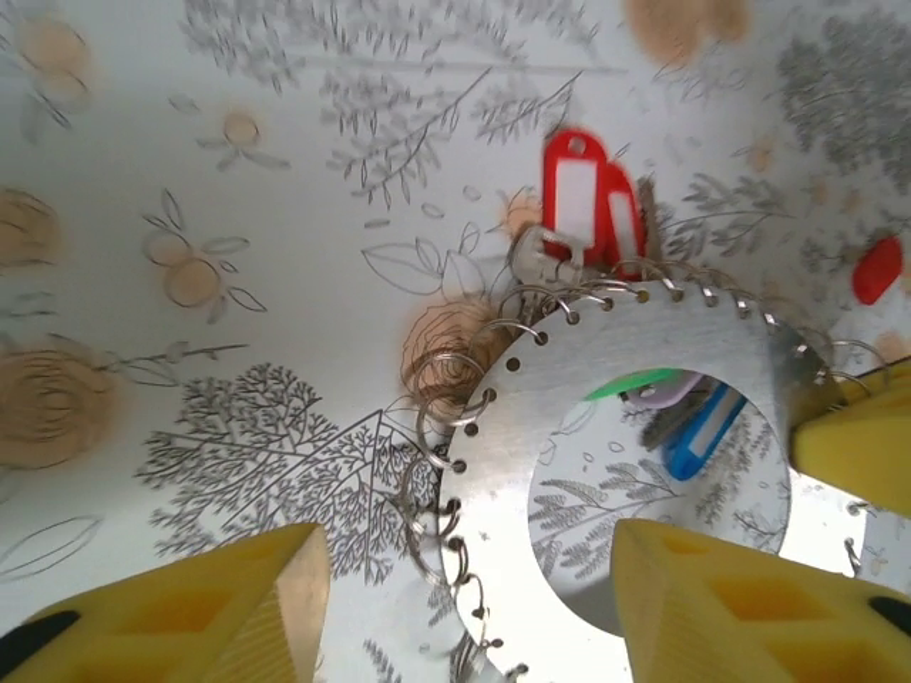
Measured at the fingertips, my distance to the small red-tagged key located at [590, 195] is 14.6 cm.
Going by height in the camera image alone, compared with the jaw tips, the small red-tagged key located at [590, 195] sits higher.
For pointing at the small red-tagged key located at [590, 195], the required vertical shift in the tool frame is up.
